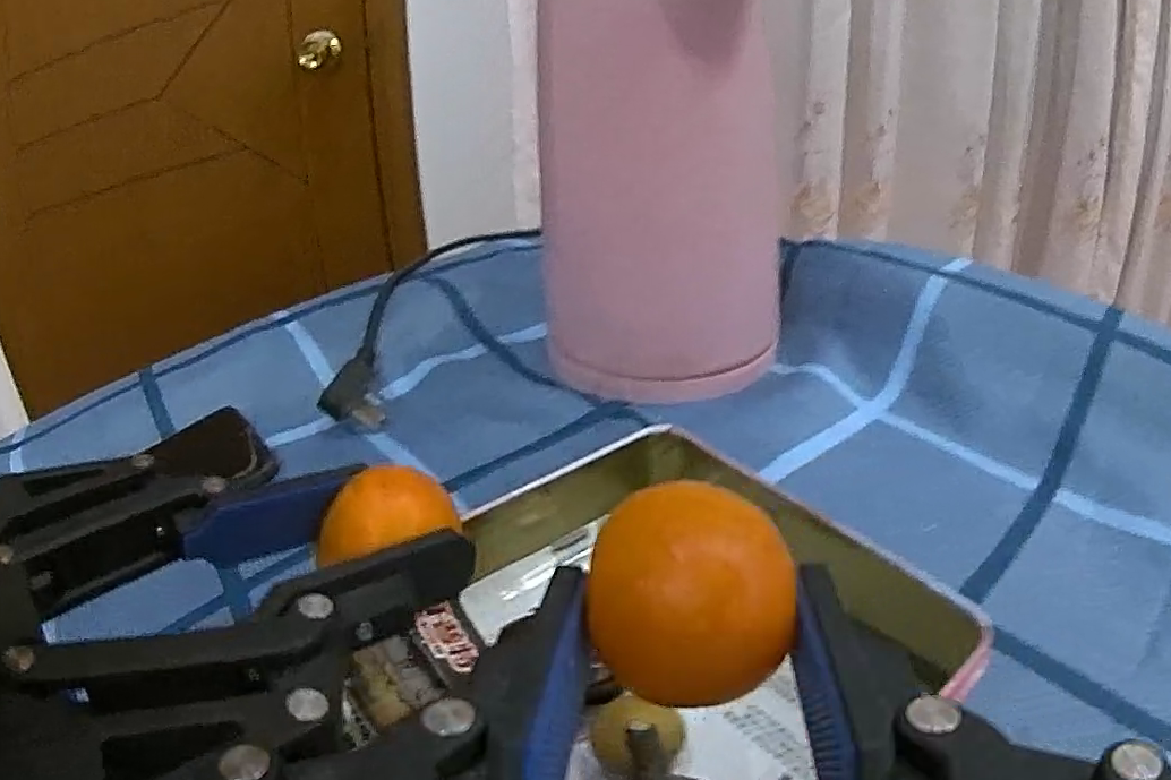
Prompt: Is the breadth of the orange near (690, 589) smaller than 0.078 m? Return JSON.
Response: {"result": true}

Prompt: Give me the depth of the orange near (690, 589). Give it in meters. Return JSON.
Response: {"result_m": 0.102}

